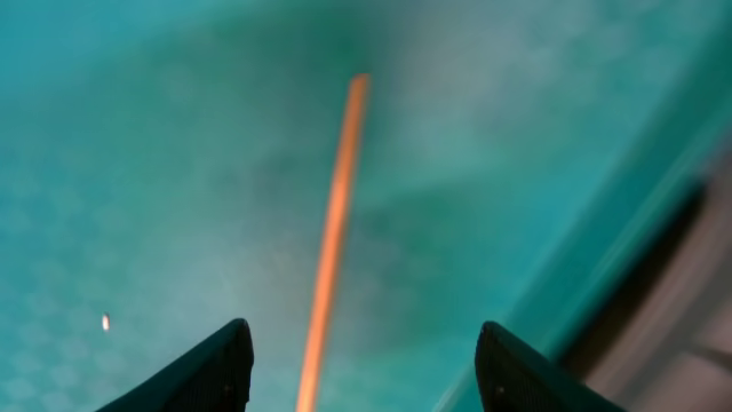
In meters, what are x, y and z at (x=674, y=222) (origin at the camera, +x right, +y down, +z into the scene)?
(0.109, 0.006, 0.129)

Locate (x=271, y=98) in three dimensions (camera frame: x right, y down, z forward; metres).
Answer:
(-0.032, -0.037, 0.131)

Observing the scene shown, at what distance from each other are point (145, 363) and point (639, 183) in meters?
0.216

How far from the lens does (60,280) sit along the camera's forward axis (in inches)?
5.98

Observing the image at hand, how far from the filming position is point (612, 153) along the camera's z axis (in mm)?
137

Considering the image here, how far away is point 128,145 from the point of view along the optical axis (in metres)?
0.135

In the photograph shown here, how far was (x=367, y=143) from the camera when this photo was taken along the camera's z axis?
13.6cm

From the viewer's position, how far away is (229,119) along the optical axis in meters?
0.133

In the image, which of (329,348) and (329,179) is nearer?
(329,179)

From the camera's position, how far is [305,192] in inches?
5.55

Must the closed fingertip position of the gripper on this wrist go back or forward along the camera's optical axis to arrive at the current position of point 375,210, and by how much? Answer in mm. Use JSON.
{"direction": "forward", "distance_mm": 49}

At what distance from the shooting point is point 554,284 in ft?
0.497

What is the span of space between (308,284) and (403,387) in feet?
0.222

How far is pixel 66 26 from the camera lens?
0.407 ft

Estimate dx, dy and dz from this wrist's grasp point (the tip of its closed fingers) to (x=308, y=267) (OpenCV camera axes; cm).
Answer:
(-2.2, -0.9, 5.6)

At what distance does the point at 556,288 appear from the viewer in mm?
151

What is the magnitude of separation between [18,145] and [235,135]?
80 mm

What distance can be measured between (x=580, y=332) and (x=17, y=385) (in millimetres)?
246

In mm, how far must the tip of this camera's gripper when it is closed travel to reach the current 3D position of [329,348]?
75

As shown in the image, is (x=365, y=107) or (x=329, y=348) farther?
(x=329, y=348)

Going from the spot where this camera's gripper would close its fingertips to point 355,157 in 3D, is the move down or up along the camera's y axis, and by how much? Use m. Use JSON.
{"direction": "up", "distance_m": 0.052}

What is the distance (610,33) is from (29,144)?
21.0cm

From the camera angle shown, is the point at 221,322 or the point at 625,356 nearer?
the point at 625,356

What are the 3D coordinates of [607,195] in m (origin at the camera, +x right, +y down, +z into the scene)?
(0.094, -0.004, 0.141)

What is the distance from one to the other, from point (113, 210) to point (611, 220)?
191 millimetres
